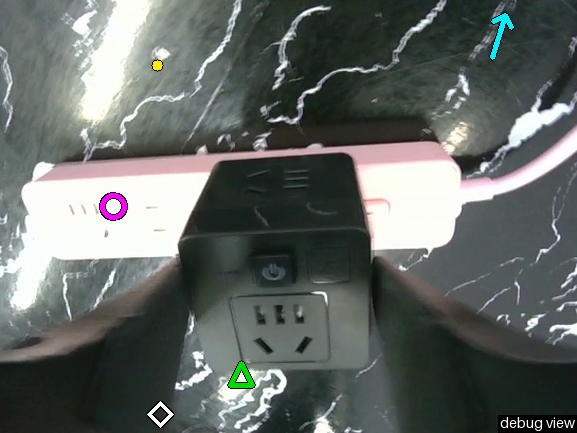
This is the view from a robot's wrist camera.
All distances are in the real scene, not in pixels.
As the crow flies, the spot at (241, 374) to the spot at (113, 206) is 6.3 inches.
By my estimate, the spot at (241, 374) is 11.6 inches from the camera.
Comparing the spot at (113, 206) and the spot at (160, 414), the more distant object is the spot at (113, 206).
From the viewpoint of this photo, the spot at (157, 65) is 7.3 inches away.
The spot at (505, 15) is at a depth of 6.5 inches.
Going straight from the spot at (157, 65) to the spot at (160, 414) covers 5.8 inches.
